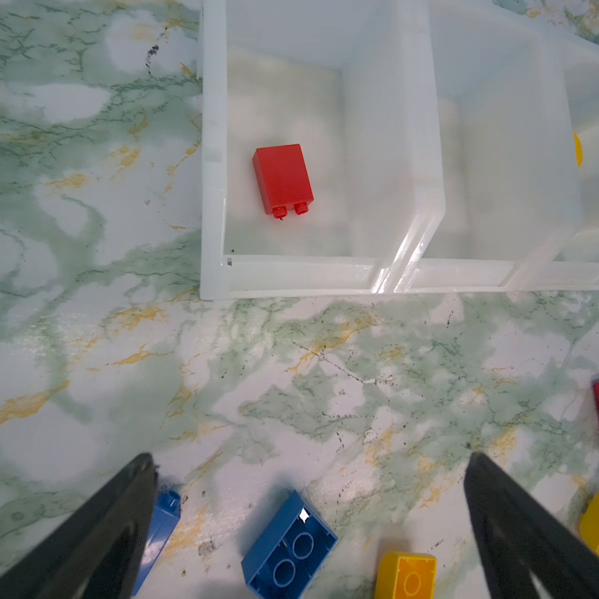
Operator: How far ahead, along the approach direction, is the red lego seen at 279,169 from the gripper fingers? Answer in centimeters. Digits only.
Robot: 16.8
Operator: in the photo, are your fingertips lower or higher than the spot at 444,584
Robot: higher
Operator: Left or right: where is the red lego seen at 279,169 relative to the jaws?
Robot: left
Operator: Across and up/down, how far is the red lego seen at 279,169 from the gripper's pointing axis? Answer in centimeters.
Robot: 1.6 to the left; 4.9 up
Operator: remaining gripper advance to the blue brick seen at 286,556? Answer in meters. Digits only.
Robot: 0.046
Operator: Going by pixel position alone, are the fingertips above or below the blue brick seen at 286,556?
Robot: above
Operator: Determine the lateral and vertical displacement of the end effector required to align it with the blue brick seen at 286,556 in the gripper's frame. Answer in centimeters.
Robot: 1.2 to the left; 13.6 down
